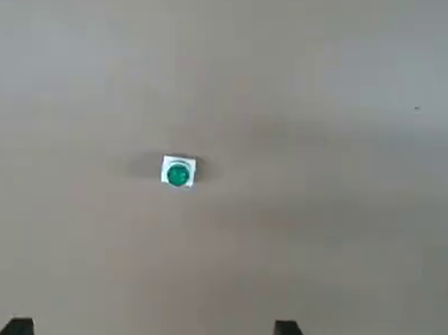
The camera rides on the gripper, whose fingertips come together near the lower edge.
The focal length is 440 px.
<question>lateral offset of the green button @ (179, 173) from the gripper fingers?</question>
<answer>right 0.2 cm</answer>
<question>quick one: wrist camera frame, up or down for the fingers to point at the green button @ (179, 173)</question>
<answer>up</answer>
